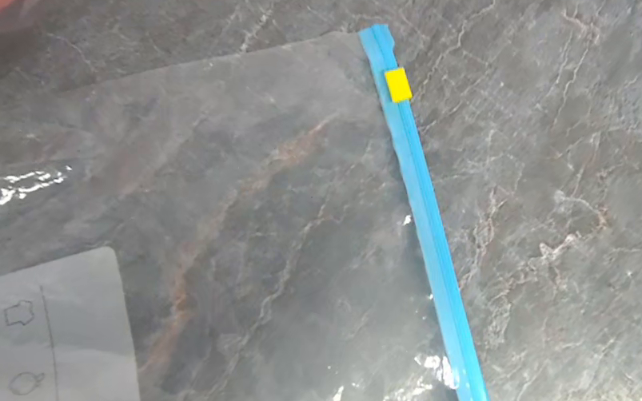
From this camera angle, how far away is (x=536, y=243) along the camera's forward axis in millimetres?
235

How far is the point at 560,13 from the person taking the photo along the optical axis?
259 millimetres

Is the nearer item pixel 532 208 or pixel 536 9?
pixel 532 208

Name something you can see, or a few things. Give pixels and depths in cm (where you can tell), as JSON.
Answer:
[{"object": "clear zip-top bag", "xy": [259, 248]}, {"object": "yellow slider", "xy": [397, 85], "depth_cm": 24.7}]

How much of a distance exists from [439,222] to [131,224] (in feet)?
0.431

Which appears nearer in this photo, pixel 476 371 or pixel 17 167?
pixel 476 371

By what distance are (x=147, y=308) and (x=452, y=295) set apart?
127mm

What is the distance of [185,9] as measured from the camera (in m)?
0.258

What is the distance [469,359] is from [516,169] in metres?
0.084

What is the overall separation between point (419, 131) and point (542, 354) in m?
0.109

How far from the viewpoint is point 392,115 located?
0.810 feet

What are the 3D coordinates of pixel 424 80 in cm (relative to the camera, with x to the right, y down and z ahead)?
(5.1, -5.3, 25.2)

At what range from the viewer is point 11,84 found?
250mm

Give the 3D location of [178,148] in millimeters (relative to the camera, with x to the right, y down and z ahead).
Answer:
(-60, -20, 244)

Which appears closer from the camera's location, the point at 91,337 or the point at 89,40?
the point at 91,337

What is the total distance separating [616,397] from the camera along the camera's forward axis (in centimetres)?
22.2

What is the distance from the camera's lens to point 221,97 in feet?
0.816

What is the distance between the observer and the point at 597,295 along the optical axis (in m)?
0.231
